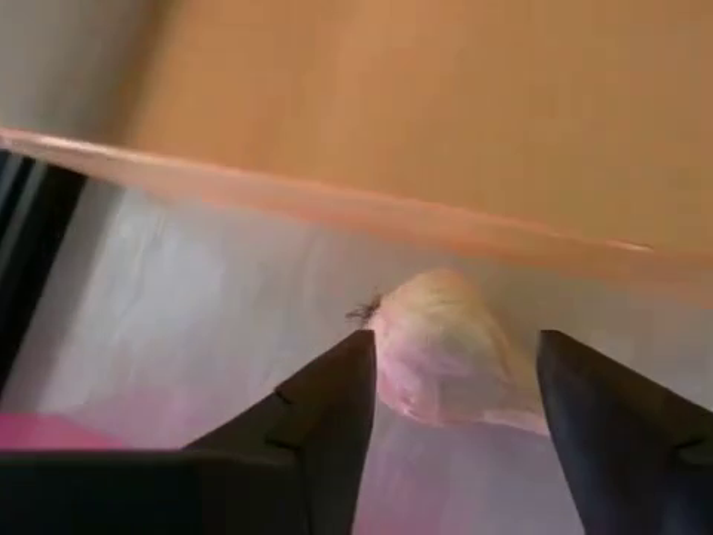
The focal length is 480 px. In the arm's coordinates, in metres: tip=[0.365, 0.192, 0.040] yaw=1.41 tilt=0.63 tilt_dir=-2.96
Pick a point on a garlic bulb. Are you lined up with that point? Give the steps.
Garlic bulb: pixel (441, 349)
Where the gripper would land, going straight down: (477, 361)
Gap right in the picture ≈ -0.009 m
Gap up in the picture ≈ 0.003 m
Picture right, in the arm's axes = (cos(yaw), sin(yaw)) = (cos(1.41), sin(1.41)) = (0.160, 0.987)
Picture up, in the arm's axes = (-sin(yaw), cos(yaw)) = (-0.987, 0.160)
Move = gap right * picture right + gap up * picture up = -0.009 * (0.160, 0.987) + 0.003 * (-0.987, 0.160) = (-0.004, -0.008) m
Goal = tip + move = (0.365, 0.192) + (-0.004, -0.008) = (0.361, 0.184) m
Distance to move = sqrt((-0.004)^2 + (-0.008)^2) = 0.009 m
Lined up (within 0.02 m)? 0.009 < 0.02, so yes
